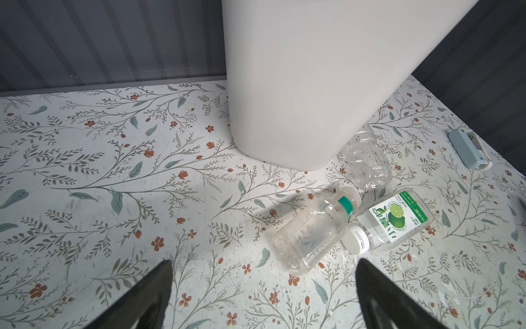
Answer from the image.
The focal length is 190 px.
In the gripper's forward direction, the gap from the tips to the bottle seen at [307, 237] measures 10.6 cm.
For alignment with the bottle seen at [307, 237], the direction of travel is right.
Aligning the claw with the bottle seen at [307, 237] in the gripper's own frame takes 5.7 cm right and 9.1 cm down.
